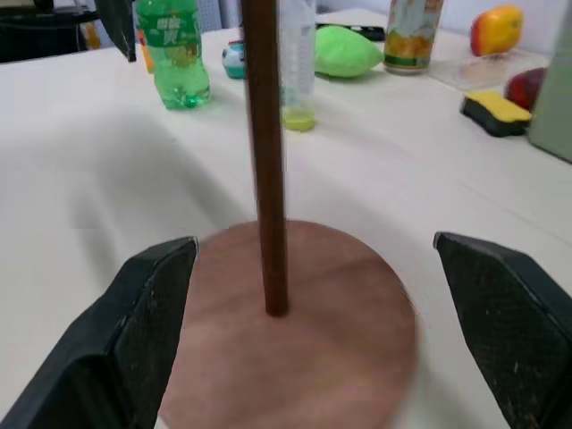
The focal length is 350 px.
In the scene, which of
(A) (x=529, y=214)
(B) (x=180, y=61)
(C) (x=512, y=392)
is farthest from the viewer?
(B) (x=180, y=61)

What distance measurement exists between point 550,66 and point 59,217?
0.42 meters

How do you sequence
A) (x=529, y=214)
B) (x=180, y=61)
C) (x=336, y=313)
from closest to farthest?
(x=336, y=313), (x=529, y=214), (x=180, y=61)

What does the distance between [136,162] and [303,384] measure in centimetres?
25.1

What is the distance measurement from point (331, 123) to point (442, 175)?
131 mm

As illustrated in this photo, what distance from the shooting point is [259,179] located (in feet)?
0.43

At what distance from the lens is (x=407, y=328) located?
0.17 meters

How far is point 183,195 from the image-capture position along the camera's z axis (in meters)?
0.28

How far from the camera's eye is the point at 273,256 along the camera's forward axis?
156 mm

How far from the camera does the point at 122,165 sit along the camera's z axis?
316mm

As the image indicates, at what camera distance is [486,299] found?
0.255 feet

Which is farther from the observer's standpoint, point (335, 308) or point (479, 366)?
point (335, 308)

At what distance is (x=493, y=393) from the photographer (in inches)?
2.93

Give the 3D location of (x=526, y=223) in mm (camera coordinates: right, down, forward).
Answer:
(175, 6, 249)

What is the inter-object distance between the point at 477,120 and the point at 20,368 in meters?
0.43

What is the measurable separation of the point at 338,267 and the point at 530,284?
137 millimetres

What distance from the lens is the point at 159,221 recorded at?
0.26 meters

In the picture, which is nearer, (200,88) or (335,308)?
(335,308)

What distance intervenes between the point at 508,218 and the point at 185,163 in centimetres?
26.4

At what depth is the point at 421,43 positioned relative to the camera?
1.510 ft

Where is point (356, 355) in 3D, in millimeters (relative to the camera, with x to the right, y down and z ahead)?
(34, 65, 162)

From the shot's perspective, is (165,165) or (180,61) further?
(180,61)

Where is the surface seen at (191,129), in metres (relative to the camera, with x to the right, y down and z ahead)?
(-0.095, -0.091, 0.372)
